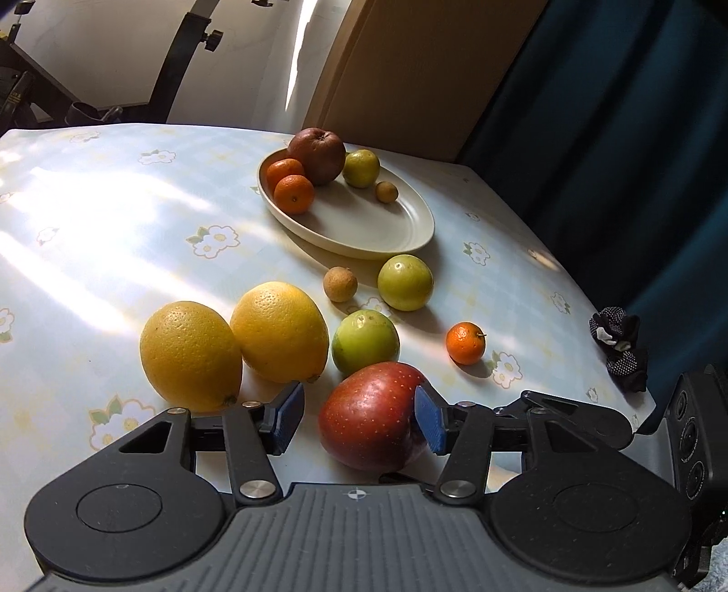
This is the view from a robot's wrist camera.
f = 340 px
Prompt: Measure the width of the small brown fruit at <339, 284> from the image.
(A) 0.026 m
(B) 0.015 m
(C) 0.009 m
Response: A

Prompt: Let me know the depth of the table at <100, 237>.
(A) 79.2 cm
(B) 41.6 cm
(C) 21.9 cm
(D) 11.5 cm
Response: C

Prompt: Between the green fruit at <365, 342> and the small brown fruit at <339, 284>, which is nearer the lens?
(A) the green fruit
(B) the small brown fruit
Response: A

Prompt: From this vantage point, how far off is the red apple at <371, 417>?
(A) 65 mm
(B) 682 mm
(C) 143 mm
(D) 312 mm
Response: C

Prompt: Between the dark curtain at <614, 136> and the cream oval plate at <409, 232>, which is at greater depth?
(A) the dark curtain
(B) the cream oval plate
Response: A

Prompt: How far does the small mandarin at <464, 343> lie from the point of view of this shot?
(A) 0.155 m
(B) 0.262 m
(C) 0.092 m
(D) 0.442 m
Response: B

